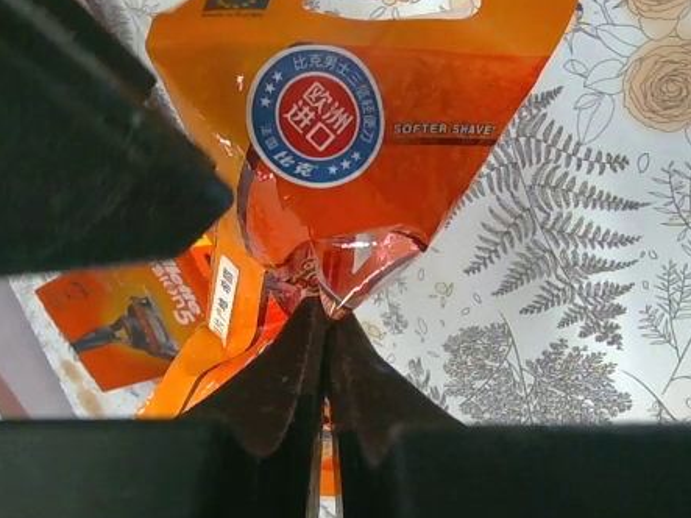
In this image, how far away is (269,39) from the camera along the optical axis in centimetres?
10.2

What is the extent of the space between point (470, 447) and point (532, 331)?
32.8 cm

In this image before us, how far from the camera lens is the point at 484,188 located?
1.045 feet

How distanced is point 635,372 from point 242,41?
0.30m

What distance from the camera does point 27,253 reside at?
0.07m

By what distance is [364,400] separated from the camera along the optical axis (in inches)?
3.35

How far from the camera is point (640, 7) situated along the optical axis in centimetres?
24.9

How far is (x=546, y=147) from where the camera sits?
29.4cm

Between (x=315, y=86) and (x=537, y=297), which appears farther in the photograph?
(x=537, y=297)

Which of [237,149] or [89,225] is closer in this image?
[89,225]

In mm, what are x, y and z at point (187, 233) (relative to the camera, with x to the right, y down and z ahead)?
(-19, -3, 74)

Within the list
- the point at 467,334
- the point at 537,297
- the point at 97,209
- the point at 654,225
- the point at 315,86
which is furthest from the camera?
the point at 467,334

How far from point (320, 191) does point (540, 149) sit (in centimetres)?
21.2

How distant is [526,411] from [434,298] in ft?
0.29

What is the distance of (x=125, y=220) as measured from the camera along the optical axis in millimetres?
69

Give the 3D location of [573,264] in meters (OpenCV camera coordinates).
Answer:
(0.116, 0.003, 0.315)

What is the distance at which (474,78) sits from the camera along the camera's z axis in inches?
4.36

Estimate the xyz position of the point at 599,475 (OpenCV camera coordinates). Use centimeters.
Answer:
(1.3, 1.1, 3.2)

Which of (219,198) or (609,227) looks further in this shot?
(609,227)

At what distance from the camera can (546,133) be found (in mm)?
291

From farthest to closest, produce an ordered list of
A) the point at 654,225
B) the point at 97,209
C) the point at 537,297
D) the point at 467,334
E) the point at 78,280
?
the point at 78,280
the point at 467,334
the point at 537,297
the point at 654,225
the point at 97,209

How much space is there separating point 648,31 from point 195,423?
277 mm

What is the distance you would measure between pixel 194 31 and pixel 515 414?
1.078ft
